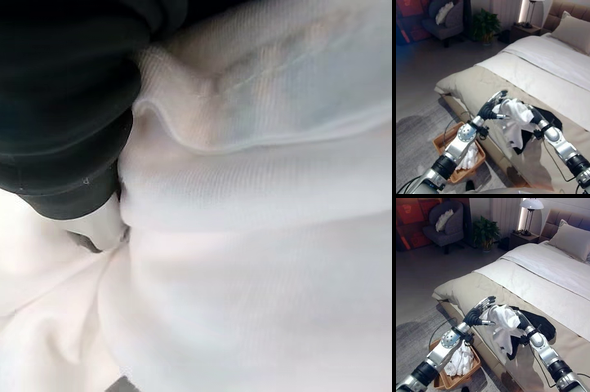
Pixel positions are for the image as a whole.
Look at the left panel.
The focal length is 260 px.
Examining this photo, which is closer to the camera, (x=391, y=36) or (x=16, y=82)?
(x=16, y=82)

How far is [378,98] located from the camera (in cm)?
7.7

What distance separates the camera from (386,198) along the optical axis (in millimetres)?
82

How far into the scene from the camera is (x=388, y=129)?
3.18 inches

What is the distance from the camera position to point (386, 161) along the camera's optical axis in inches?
3.15

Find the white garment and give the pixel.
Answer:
[278,228]

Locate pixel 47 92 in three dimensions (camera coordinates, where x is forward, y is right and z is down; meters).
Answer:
(0.052, -0.032, -0.022)

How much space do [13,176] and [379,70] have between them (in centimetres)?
9.9

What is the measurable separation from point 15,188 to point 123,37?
1.71 inches

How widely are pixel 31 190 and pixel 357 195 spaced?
8.8cm

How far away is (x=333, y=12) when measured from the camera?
0.238 feet

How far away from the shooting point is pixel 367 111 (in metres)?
0.078

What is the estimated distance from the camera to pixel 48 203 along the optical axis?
0.061 meters

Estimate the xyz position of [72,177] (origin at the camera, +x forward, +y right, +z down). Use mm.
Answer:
(58, -29, -4)

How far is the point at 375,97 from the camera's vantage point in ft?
0.253

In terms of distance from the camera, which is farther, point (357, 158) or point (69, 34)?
point (357, 158)
